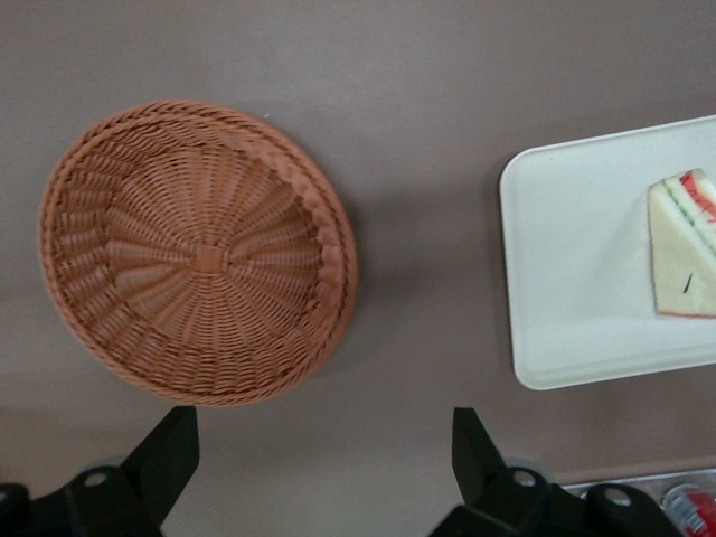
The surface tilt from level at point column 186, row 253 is 2 degrees.
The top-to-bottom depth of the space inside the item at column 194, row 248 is 0.046 m.
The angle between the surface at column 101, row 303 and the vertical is 35 degrees.
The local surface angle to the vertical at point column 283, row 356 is 37 degrees.
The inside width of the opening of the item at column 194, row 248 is 0.275 m.
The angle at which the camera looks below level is 72 degrees.
